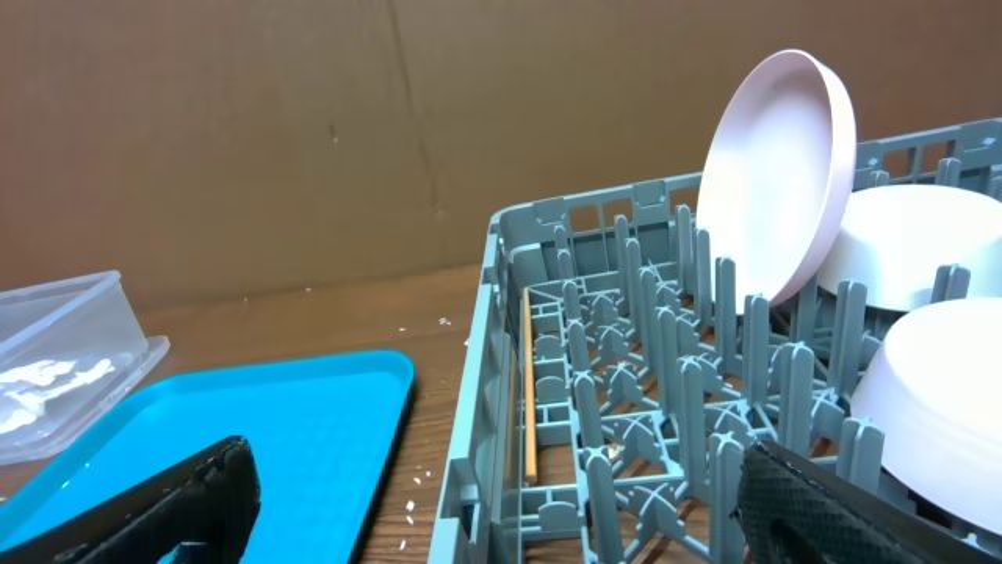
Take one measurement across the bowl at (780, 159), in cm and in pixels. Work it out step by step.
Physical span: about 16.8 cm
Edge pixels: (737, 308), (814, 58)
Apparent span = sqrt((814 - 737)^2 + (308 - 58)^2) = 262 px
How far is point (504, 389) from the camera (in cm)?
31.7
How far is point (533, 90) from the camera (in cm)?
54.9
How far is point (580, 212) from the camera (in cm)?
50.3
